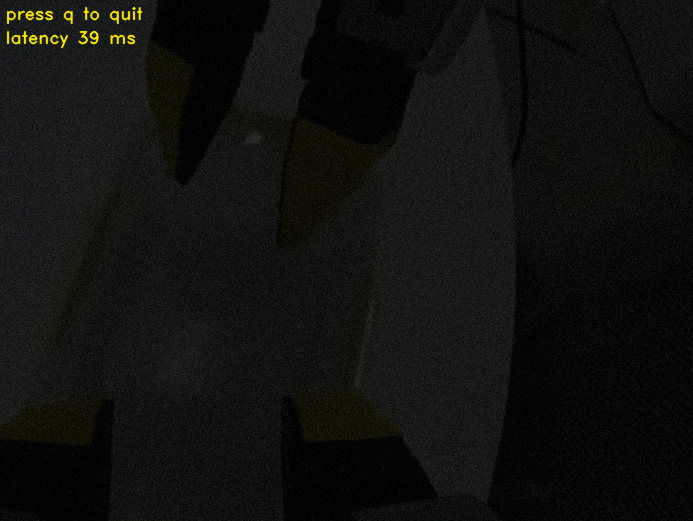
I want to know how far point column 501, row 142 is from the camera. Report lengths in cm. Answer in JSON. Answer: {"value_cm": 33.4}
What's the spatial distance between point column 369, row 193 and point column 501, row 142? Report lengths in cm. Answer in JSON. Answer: {"value_cm": 13.0}
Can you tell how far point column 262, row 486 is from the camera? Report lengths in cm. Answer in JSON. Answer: {"value_cm": 20.7}
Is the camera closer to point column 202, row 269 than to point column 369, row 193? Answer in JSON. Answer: {"value": true}
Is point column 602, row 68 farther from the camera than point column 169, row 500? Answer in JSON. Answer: {"value": true}
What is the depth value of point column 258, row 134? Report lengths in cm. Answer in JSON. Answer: {"value_cm": 26.8}
